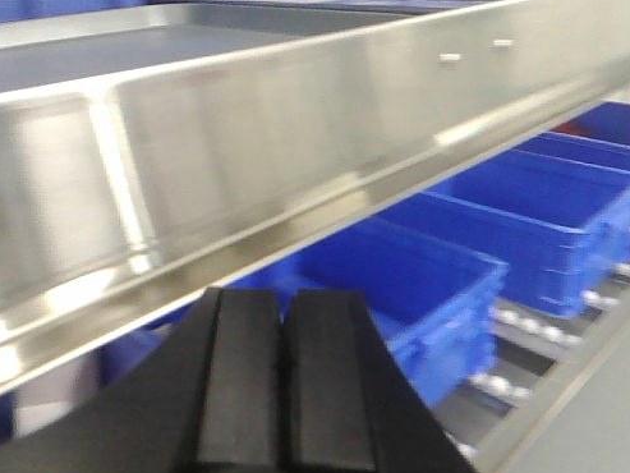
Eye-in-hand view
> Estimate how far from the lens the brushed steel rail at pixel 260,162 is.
0.257 meters or so.
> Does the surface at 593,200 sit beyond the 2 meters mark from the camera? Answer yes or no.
No.
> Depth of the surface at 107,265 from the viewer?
0.213 meters from the camera.
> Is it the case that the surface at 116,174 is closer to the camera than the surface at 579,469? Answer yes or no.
Yes.
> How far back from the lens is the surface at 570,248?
About 0.908 meters.
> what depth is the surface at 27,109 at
I'd say 0.179 meters.
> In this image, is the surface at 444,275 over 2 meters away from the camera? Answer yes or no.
No.
